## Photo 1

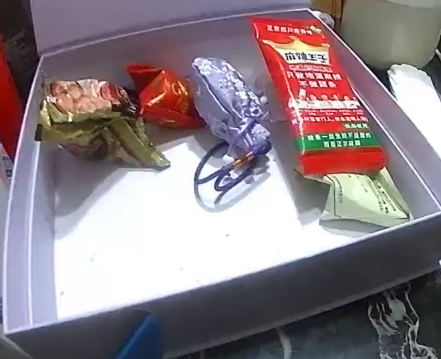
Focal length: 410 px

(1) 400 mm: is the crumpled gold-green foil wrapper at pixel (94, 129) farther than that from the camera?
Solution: no
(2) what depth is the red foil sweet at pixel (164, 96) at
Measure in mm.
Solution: approximately 273 mm
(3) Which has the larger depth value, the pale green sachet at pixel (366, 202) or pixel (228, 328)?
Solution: the pale green sachet at pixel (366, 202)
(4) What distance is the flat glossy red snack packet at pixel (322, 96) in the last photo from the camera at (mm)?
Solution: approximately 245 mm
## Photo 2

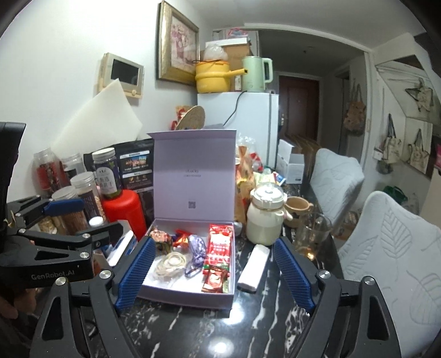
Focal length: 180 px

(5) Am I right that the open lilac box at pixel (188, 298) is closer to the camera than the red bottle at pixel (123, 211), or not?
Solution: yes
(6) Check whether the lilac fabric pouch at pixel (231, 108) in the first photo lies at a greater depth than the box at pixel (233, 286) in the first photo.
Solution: yes
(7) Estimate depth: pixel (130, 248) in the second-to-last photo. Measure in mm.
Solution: approximately 231 mm
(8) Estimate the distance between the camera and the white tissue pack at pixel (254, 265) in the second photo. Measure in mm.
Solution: approximately 357 mm
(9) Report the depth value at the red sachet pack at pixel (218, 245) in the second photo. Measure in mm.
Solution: approximately 379 mm
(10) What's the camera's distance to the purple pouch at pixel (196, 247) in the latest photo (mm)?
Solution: approximately 380 mm
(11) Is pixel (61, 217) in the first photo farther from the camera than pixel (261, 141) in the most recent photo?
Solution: no
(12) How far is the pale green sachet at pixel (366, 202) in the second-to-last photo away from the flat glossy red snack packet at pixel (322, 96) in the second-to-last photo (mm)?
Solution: approximately 74 mm
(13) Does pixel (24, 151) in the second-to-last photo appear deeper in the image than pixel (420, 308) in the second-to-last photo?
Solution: yes
